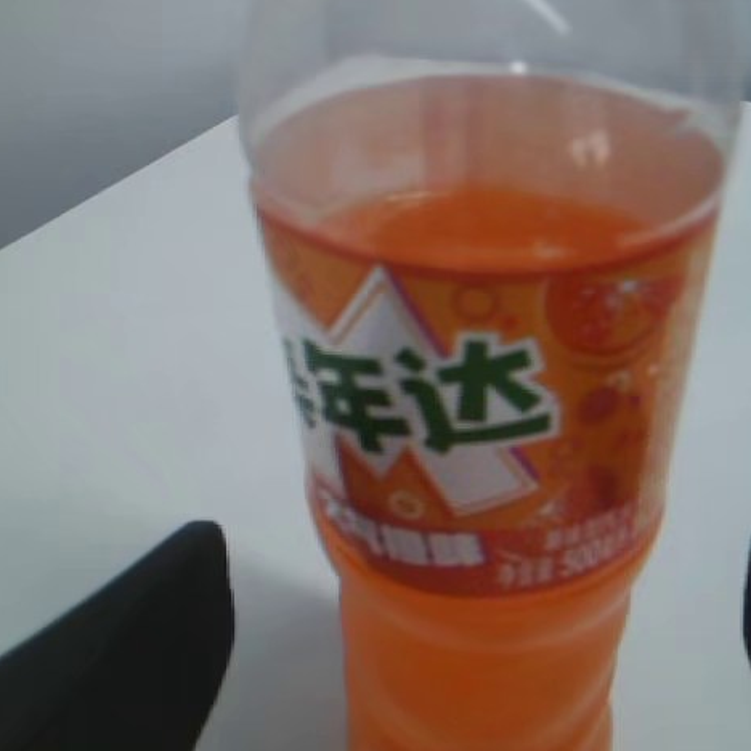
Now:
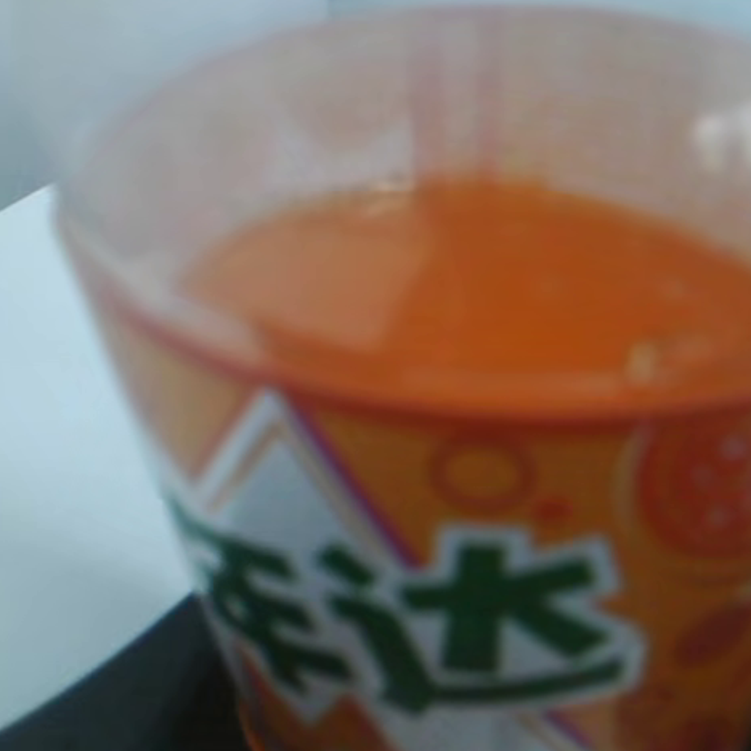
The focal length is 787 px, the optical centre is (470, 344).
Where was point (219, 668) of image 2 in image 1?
on the gripper
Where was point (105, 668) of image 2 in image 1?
on the gripper
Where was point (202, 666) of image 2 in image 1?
on the gripper
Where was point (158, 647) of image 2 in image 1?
on the gripper
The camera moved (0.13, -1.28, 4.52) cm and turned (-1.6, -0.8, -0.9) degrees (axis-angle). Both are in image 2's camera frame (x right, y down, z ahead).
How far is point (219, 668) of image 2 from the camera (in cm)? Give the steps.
Same point in image 1: it moves with the camera, so can't triangulate
Depth ≈ 8.2 cm
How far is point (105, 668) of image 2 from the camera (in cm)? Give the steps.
Same point in image 1: it moves with the camera, so can't triangulate
Depth ≈ 8.1 cm
